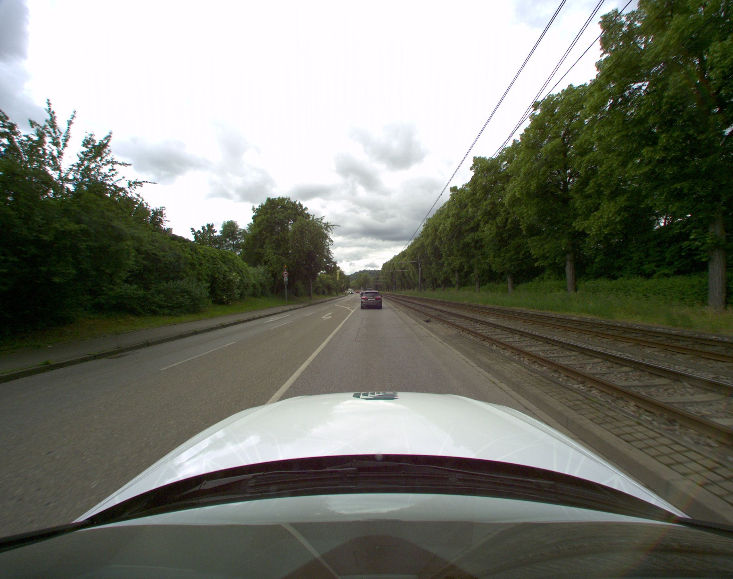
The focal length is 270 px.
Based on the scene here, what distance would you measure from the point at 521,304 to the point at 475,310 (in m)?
3.03

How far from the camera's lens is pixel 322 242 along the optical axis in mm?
35922

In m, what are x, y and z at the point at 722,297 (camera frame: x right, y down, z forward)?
(13.75, 0.36, 10.75)

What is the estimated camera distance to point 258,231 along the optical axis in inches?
1391

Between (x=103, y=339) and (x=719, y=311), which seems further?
(x=719, y=311)

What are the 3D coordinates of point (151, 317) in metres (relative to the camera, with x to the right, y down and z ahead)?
(-11.24, 1.47, 14.01)

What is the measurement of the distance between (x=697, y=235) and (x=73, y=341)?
74.8 ft

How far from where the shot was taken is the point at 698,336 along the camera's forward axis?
720cm

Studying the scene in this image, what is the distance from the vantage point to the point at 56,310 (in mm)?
10539

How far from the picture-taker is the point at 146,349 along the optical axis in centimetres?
848

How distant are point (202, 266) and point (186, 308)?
4.28 metres

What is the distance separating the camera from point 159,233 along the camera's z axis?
16.9 m

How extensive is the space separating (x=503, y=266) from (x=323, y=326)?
2018 cm

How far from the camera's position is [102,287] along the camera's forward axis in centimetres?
1074

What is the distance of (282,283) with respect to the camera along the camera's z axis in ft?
129

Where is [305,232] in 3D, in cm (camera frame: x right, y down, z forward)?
(-812, -669, 3353)

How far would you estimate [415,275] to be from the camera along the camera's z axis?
71867mm

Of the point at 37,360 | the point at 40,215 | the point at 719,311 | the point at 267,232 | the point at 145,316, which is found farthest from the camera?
the point at 267,232

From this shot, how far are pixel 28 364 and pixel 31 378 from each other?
1.14m

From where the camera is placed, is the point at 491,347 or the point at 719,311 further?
the point at 719,311

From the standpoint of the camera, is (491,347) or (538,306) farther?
(538,306)

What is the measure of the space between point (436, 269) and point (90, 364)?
48302 millimetres

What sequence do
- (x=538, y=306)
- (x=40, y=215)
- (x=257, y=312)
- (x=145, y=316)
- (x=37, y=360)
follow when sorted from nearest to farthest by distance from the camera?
(x=37, y=360) → (x=40, y=215) → (x=145, y=316) → (x=538, y=306) → (x=257, y=312)
